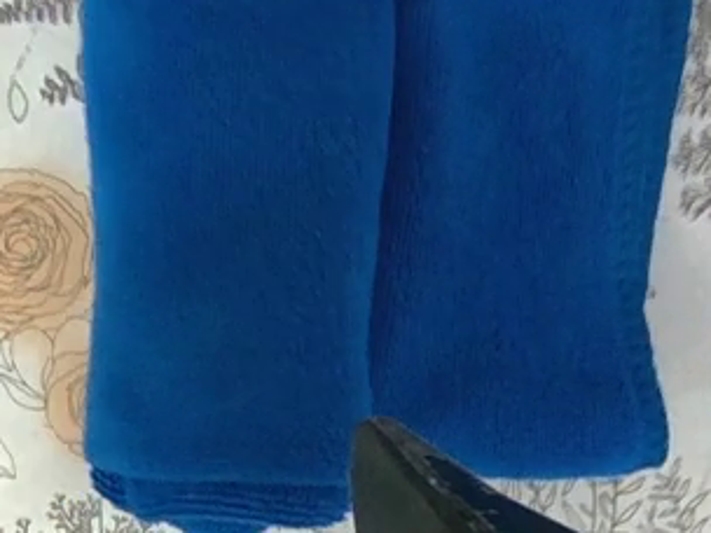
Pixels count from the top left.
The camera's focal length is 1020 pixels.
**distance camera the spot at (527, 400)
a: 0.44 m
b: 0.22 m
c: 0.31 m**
b

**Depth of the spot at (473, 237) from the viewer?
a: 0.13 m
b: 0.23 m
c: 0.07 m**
b

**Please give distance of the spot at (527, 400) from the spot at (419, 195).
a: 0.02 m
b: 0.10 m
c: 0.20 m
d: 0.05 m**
d

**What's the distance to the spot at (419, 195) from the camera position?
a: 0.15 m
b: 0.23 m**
b

